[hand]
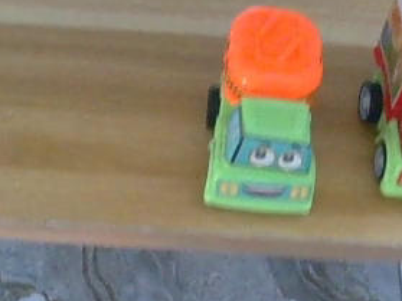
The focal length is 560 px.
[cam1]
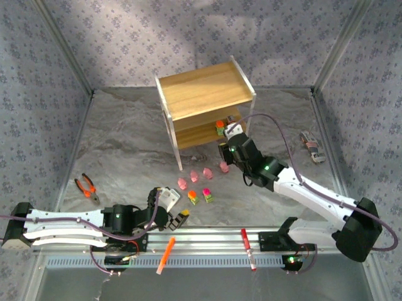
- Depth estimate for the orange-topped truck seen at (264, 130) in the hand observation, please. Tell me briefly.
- It's roughly 5.5 inches from the lens.
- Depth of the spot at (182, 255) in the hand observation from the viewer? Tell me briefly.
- 12.9 inches, roughly.
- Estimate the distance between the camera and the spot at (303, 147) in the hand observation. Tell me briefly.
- About 5.6 inches.
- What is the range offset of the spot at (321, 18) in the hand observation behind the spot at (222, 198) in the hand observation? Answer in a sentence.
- The spot at (321, 18) in the hand observation is farther by 2.2 inches.
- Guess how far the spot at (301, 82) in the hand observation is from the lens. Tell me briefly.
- About 5.7 inches.
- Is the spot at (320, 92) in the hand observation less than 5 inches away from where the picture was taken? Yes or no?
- No
